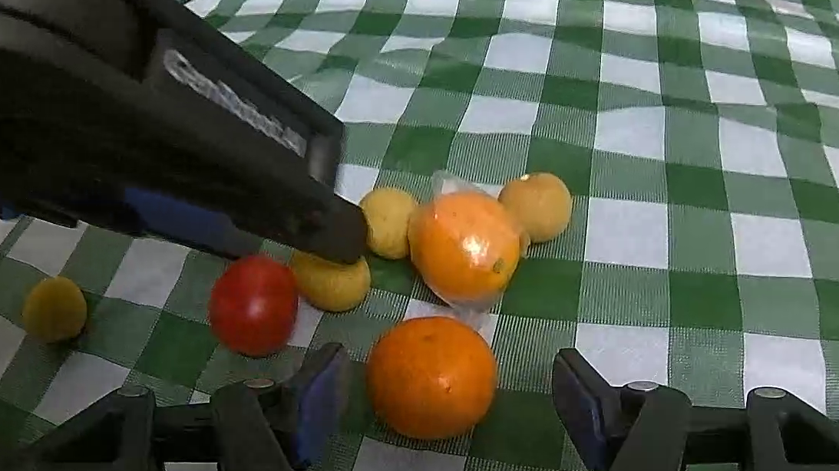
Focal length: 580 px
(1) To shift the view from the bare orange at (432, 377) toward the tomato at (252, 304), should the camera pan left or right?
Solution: left
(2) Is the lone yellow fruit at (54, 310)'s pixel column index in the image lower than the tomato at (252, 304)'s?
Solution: yes
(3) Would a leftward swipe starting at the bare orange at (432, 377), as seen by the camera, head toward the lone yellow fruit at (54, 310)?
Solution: yes
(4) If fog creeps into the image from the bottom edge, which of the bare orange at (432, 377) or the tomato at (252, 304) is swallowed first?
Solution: the bare orange
